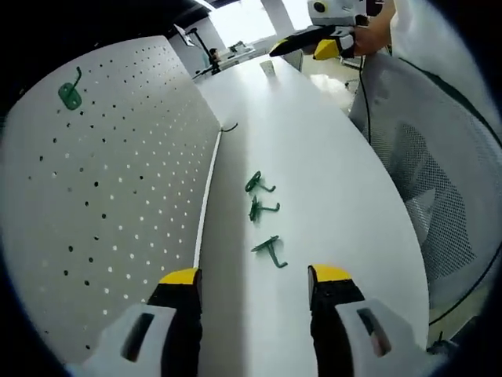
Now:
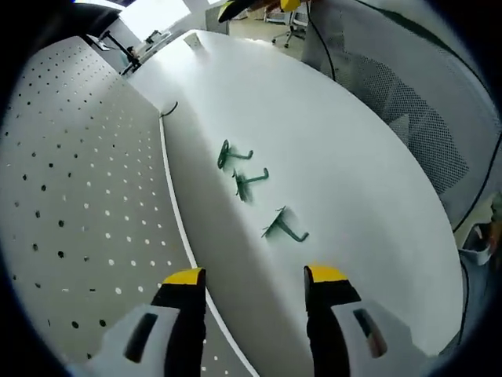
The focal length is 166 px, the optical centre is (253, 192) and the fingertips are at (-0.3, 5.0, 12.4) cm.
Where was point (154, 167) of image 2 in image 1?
[199, 171]
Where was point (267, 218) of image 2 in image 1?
[262, 240]
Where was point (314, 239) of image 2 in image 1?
[290, 270]
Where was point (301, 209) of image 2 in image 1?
[291, 242]
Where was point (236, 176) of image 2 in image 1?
[255, 201]
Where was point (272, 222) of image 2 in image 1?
[263, 243]
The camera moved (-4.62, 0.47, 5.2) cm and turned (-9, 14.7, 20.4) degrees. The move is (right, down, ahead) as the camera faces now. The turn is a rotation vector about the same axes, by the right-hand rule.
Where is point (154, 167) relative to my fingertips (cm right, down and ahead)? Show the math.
In image 1: (199, 171)
Lens distortion: too large to triangulate
Depth by eye ~ 24.0 cm
Right of the camera ~ -16.6 cm
Down from the camera ~ -4.1 cm
Offset = (right, down, depth) - fingertips = (-16.6, -4.1, 24.0) - (-0.3, 5.0, 12.4) = (-16.3, -9.1, 11.6) cm
Is that point where the fingertips would close? no
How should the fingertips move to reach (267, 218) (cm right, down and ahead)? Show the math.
In image 1: (262, 240)
Lens distortion: small
Corrected for the turn = (262, 240) rotated by (9, -14.7, -20.4) degrees = (232, 215)
Disparity in x = 232 - 267 = -35 px
Pixels from centre = 232 - 253 = -21 px
Depth = (focal length * move right - pixels from centre * move ahead) / disparity = (166 * (-4.62) - (-21) * 5.2) / (-35) = (-766.92 - (-109.2)) / (-35) = -657.72 / (-35) = 18.8 cm
Right of the camera = (x - centre x) * depth / focal length = (267 - 253) * 18.8 / 166 = 1.6 cm
Down from the camera = (y - centre y) * depth / focal length = (218 - 192) * 18.8 / 166 = 2.9 cm
Offset = (right, down, depth) - fingertips = (1.6, 2.9, 18.8) - (-0.3, 5.0, 12.4) = (1.9, -2.1, 6.4) cm
Is that point where the fingertips would close? no
